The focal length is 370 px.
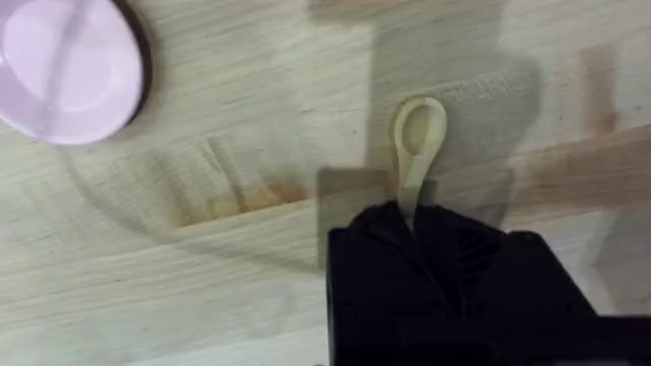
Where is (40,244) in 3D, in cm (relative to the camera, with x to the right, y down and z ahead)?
(-16.2, 3.3, 21.2)

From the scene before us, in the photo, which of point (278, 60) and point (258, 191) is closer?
point (278, 60)

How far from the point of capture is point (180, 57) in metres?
0.173

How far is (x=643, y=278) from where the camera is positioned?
232 mm

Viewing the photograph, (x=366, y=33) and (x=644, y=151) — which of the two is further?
(x=644, y=151)

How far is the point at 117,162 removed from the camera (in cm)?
19.3

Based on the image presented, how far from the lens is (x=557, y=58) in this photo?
0.177 meters

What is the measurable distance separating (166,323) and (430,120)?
8.01 inches

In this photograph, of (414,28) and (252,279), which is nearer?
(414,28)

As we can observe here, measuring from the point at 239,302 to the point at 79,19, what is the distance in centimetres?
17.0

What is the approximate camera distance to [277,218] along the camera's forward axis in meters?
0.208

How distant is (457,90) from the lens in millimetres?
182

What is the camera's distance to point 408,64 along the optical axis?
17.7 centimetres

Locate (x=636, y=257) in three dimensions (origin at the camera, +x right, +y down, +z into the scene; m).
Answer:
(0.191, 0.043, 0.225)

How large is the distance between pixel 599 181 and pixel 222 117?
206 mm

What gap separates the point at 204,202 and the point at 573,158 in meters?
0.200

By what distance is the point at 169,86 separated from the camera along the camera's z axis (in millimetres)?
178
